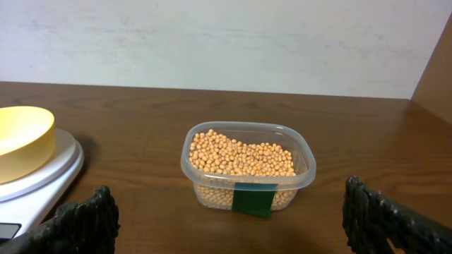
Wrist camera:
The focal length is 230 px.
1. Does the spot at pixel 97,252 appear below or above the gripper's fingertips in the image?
below
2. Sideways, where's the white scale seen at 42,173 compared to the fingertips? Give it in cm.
left 22.5
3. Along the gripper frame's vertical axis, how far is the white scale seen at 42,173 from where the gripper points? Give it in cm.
down 9.8
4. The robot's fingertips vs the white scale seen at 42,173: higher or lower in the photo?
lower
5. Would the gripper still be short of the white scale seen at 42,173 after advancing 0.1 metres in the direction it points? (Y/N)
Y
